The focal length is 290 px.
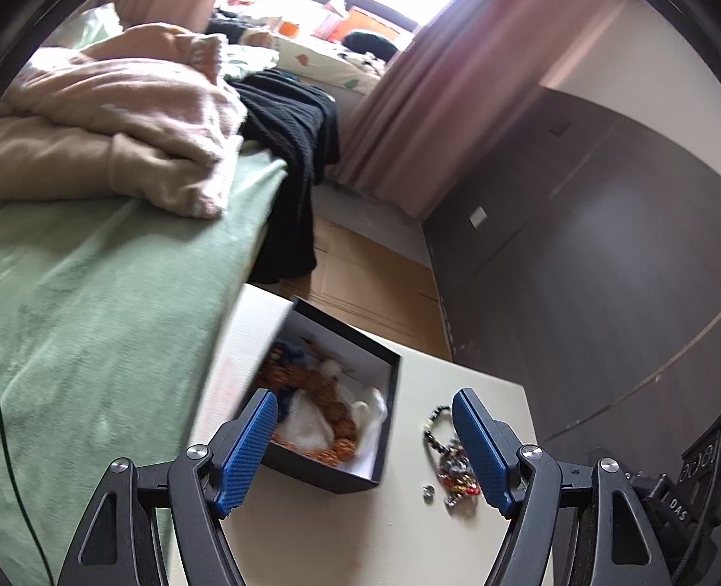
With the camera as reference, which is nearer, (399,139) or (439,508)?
(439,508)

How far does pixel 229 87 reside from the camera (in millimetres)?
405

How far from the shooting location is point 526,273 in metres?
0.91

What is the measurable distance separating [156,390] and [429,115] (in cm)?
150.8

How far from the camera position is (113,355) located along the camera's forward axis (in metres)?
0.16

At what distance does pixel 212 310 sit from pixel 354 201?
1.38 metres

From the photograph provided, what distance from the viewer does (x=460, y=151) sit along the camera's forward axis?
52.98 inches

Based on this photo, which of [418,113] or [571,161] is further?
[418,113]

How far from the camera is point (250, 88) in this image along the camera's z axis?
70.2 cm

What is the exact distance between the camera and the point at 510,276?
0.97m

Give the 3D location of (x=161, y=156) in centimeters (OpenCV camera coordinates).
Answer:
(-22.5, -16.0, 25.1)

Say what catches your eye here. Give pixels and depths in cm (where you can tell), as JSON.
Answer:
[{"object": "small ring", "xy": [428, 492]}, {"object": "black knit garment", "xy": [294, 141], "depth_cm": 53.8}, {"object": "green sheet", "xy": [99, 327]}, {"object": "black jewelry box", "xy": [385, 403], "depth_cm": 21.6}, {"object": "pink blanket", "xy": [122, 126]}, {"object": "white table", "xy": [313, 546], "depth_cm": 15.1}]

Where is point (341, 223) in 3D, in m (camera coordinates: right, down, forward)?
(-0.087, -0.321, 1.322)

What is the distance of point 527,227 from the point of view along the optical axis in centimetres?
96.7

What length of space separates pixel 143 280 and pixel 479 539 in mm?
423

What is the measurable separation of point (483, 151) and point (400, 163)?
45.6cm

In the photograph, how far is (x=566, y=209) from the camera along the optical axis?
81.0 cm

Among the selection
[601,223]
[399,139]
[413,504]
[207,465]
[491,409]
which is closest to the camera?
[207,465]
